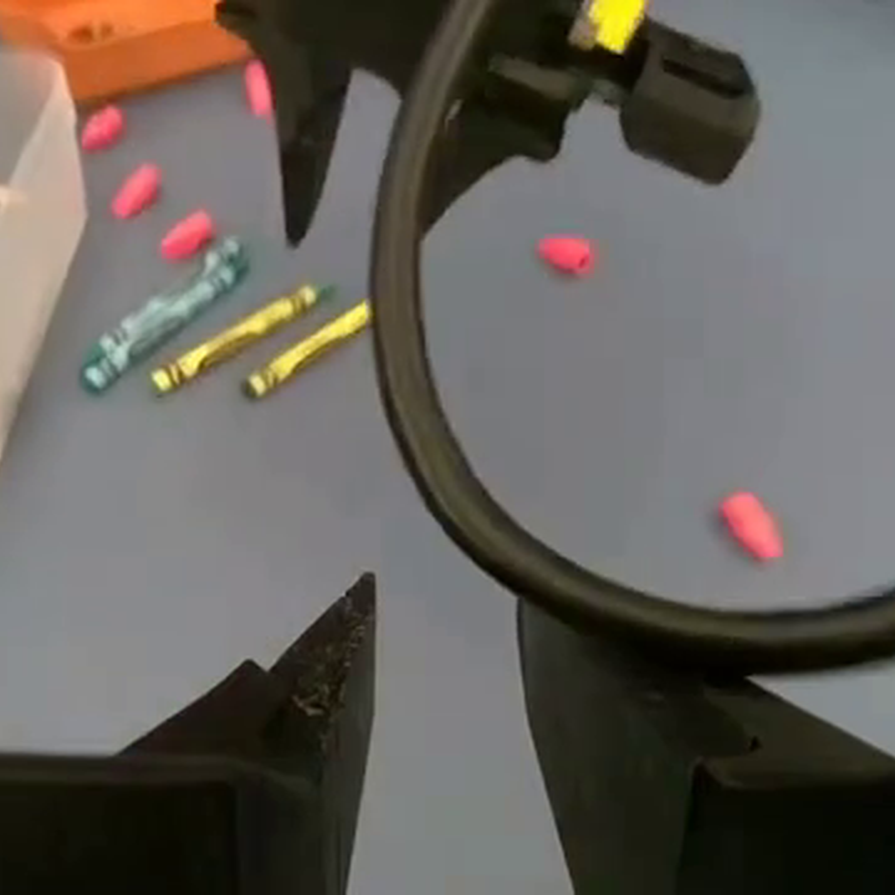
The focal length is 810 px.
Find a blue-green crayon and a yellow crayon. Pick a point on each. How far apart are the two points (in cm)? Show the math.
Blue-green crayon: at (172, 309), depth ≈ 33.1 cm
Yellow crayon: at (287, 307), depth ≈ 33.2 cm
Difference across the image ≈ 4.7 cm
Depth difference = 33.2 - 33.1 = 0.1 cm
Total distance = sqrt(difference across the image^2 + depth difference^2) = sqrt(4.7^2 + 0.1^2) = 4.7 cm
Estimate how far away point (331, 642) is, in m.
0.08
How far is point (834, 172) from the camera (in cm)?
39.2
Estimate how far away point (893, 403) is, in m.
0.32
